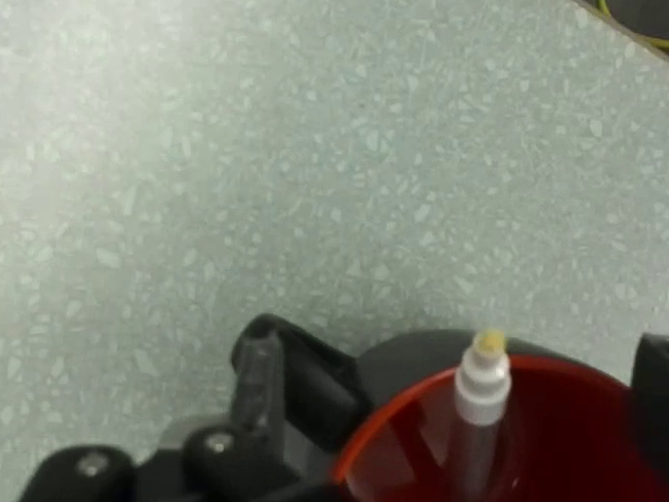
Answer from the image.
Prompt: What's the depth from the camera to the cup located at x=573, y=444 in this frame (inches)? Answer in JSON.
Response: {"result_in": 8.4}

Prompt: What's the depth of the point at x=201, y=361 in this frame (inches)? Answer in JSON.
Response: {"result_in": 9.4}

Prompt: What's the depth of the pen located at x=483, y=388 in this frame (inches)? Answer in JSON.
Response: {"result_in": 5.8}

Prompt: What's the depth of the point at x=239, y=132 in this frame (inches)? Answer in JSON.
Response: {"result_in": 9.4}

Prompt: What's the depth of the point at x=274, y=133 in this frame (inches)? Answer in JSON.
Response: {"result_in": 9.4}

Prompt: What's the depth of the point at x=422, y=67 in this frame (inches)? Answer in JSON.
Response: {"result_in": 9.6}

